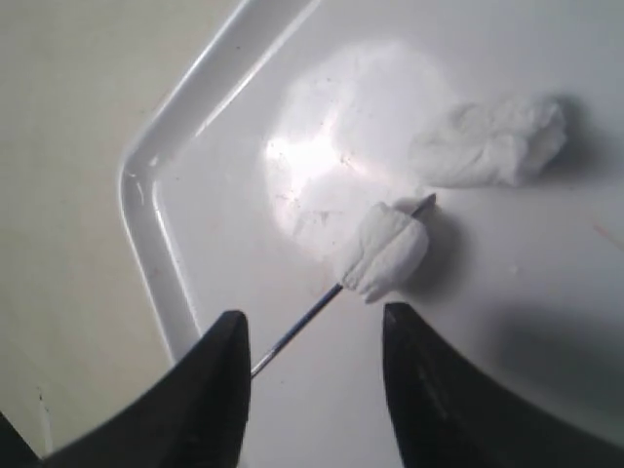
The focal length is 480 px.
(1) How far is the skewer from where the picture was taken? (Use 'unknown' if it's out of view.)
Solution: Approximately 17.4 cm
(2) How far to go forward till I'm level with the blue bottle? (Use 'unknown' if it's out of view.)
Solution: unknown
